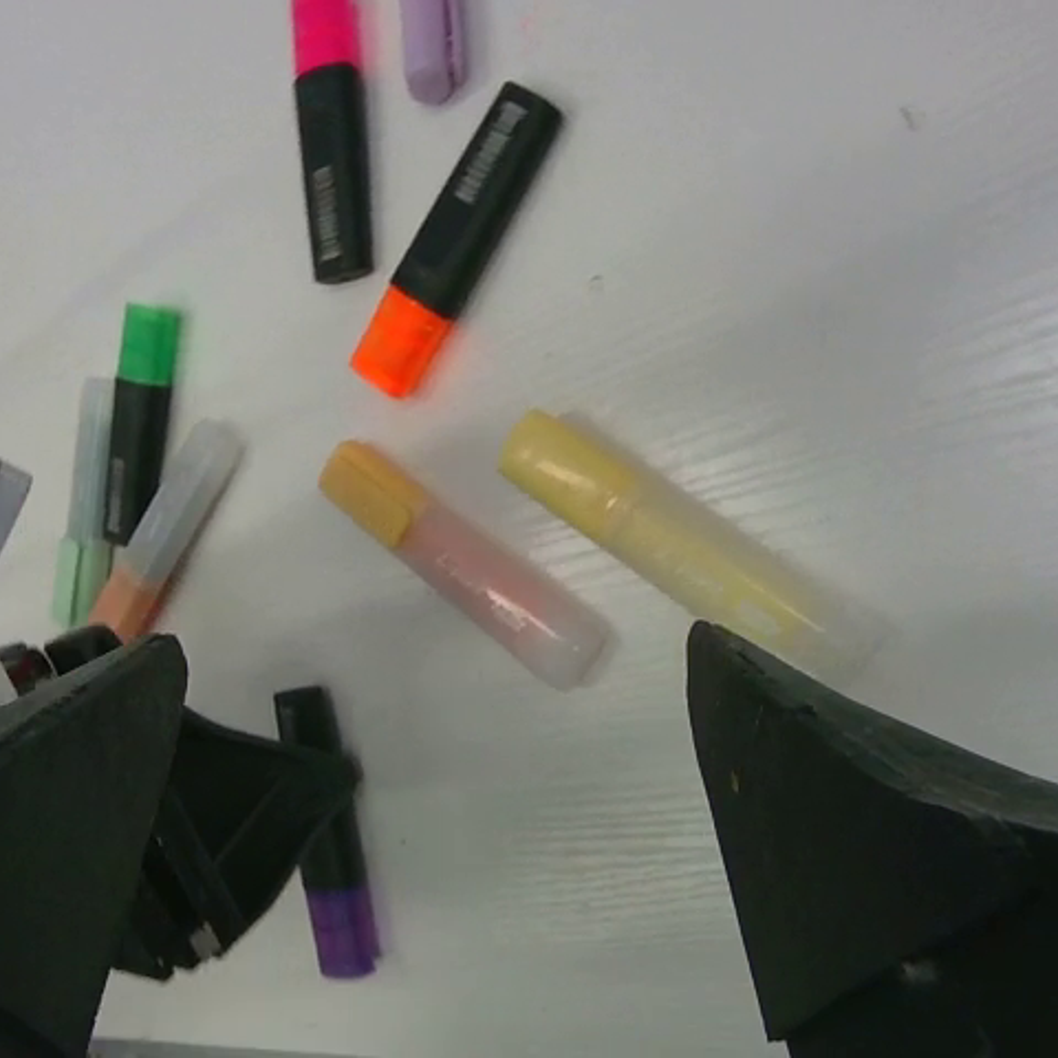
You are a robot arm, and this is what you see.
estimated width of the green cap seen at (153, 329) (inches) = 1
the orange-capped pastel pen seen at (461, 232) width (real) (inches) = 1
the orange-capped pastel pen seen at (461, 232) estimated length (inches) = 4
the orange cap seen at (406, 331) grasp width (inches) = 1
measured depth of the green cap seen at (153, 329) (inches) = 14
